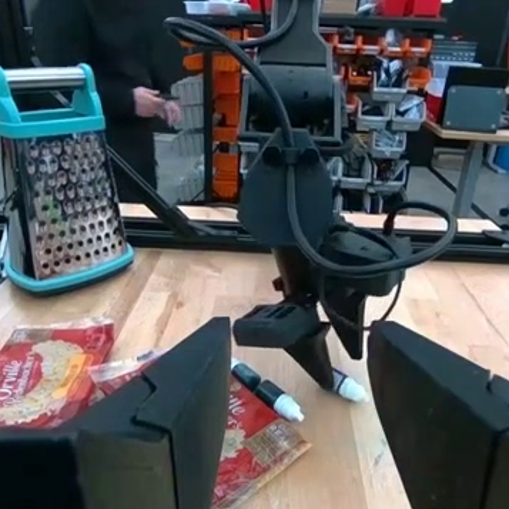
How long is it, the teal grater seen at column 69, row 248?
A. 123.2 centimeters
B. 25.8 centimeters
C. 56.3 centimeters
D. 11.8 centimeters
B

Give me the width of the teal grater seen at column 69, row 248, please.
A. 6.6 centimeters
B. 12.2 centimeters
B

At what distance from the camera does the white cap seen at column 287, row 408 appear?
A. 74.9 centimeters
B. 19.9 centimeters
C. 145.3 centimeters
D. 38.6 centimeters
D

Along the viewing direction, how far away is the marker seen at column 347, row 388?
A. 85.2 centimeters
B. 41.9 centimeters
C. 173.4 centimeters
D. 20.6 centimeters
B

